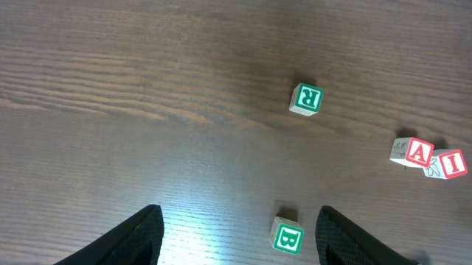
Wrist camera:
**Question:** How far does the number block at (411, 150) sit to either side of the jaws?
**Answer:** 20.9 cm to the right

**Question:** Tell me whether the jaws would still fall short of the number block at (411, 150) once pushed 40 cm along their axis. Reply YES or NO.
**Answer:** NO

